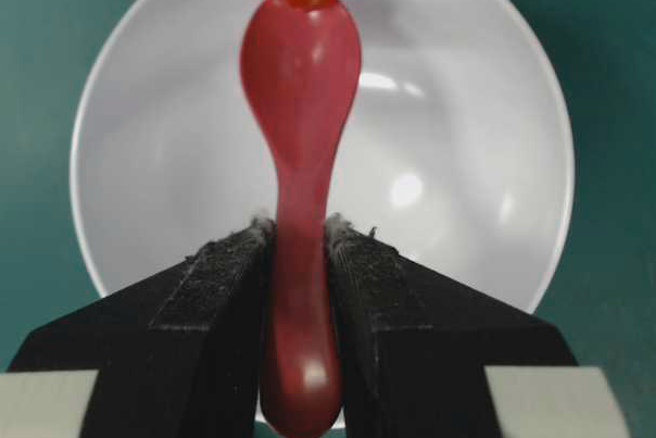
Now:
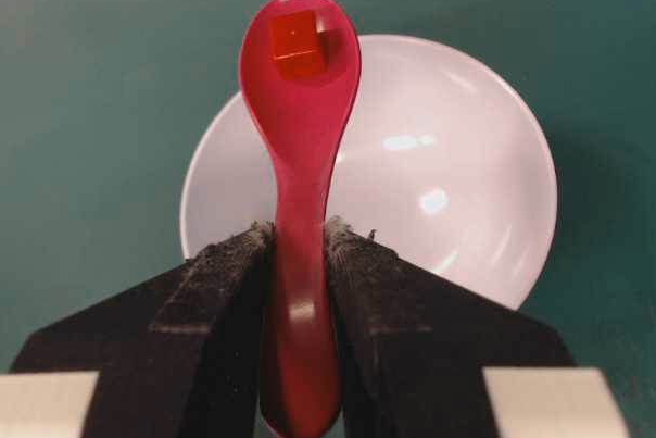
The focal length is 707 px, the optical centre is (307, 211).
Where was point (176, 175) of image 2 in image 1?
[70, 64]
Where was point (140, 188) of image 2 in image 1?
[24, 80]
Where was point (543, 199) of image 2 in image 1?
[553, 198]
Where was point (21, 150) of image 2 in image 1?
out of view
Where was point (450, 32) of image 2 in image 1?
out of view
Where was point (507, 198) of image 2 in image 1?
[502, 163]
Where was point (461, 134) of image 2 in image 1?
[447, 57]
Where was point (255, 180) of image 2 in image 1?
[173, 111]
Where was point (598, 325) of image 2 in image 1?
[587, 290]
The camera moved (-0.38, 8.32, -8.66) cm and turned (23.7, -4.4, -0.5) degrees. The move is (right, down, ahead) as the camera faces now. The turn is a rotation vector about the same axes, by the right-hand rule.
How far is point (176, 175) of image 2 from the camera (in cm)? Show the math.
Same point in image 1: (70, 64)
Lens distortion: small
With the camera's turn undone = (70, 64) rotated by (-23.7, 4.4, 0.5) degrees = (130, 359)
Parallax in y = 359 - 175 = 184 px
Pixels from centre = 359 - 211 = 148 px
Depth = (focal length · move down - pixels from centre · move ahead) / parallax = (707 · 8.32 - 148 · (-8.66)) / 184 = (5882.24 - (-1281.68)) / 184 = 7163.92 / 184 = 38.9 cm
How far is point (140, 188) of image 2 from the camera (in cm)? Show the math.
Same point in image 1: (24, 80)
Lens distortion: small
With the camera's turn undone = (24, 80) rotated by (-23.7, 4.4, 0.5) degrees = (83, 374)
Parallax in y = 374 - 188 = 186 px
Pixels from centre = 374 - 211 = 163 px
Depth = (focal length · move down - pixels from centre · move ahead) / parallax = (707 · 8.32 - 163 · (-8.66)) / 186 = (5882.24 - (-1411.58)) / 186 = 7293.82 / 186 = 39.2 cm
